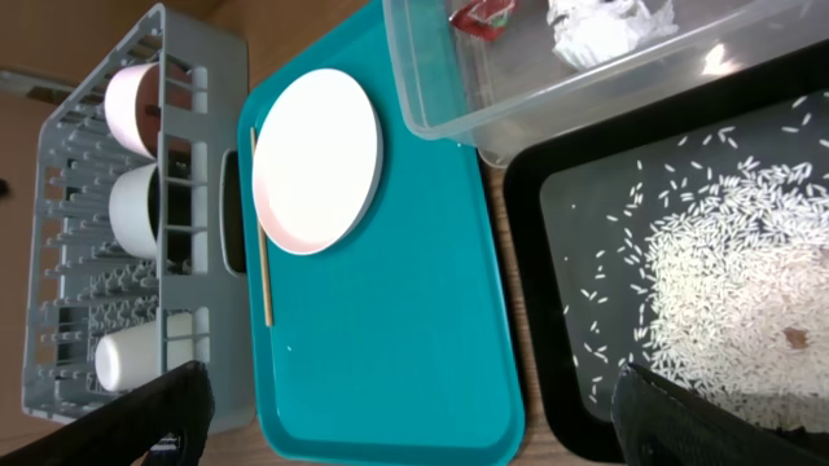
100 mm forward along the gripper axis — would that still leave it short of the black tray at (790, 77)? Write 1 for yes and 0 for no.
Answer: 1
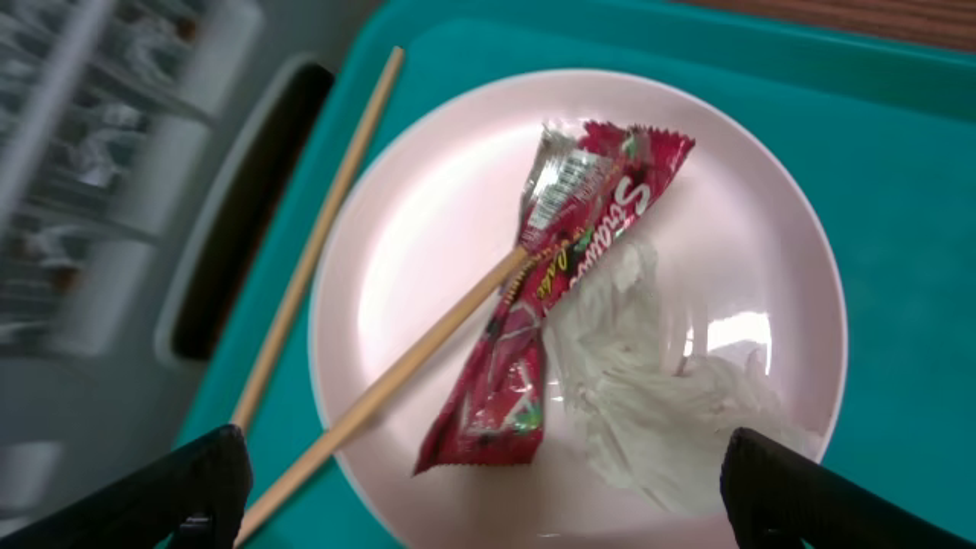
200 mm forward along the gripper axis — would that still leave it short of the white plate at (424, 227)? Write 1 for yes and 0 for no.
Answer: 0
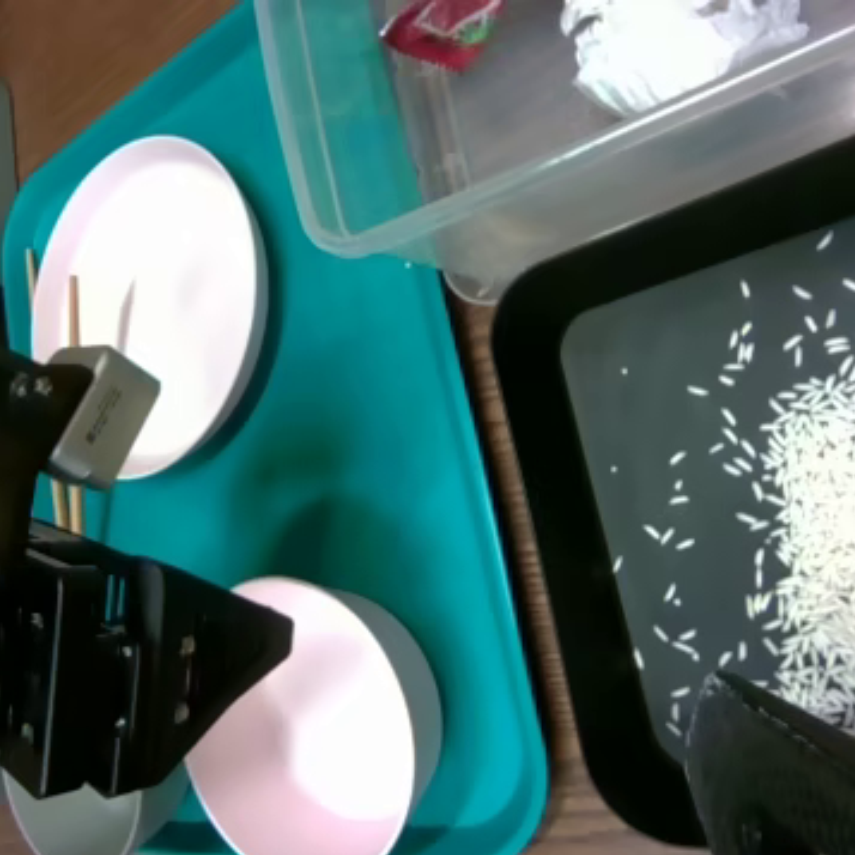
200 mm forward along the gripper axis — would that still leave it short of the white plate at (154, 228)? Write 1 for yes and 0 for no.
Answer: 1
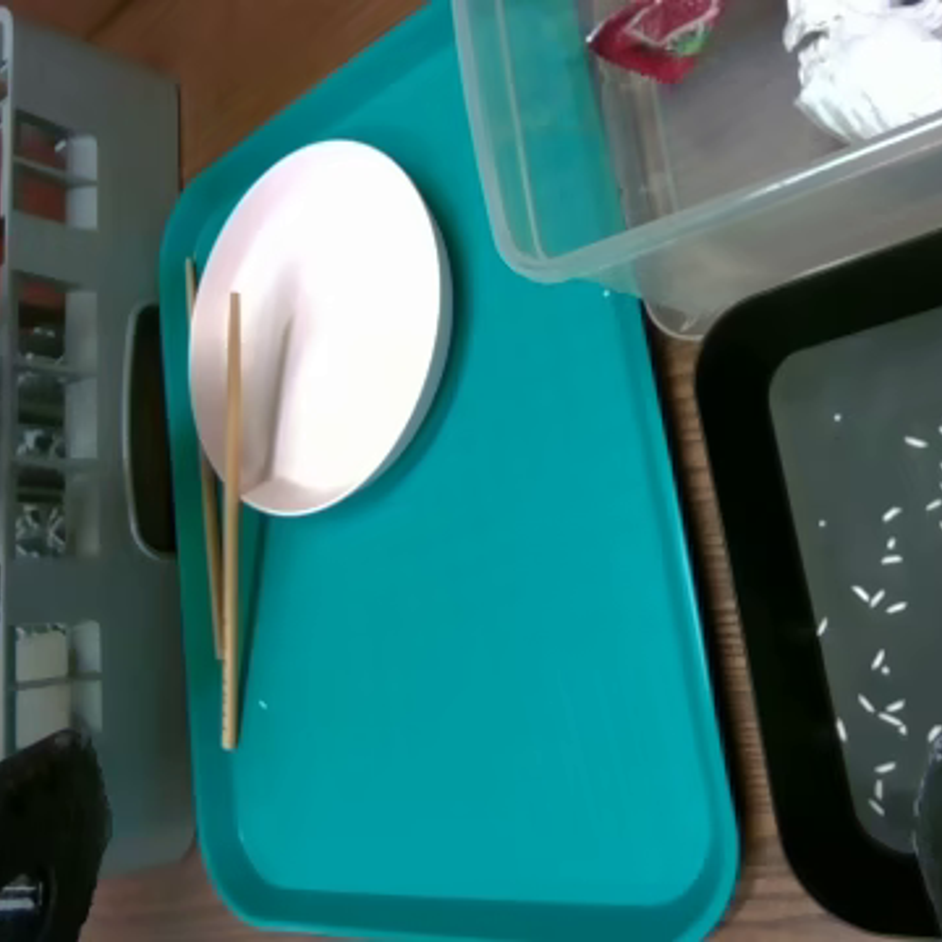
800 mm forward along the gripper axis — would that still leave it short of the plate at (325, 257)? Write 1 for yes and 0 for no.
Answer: 0
